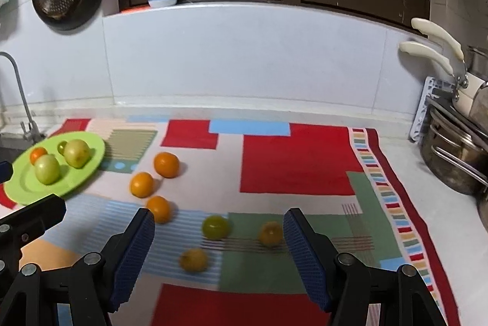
Between the lime green plate at x=23, y=188 and the green fruit at x=216, y=227, the nearer to the camera turns out to be the green fruit.
The green fruit at x=216, y=227 is approximately 0.031 metres in width.
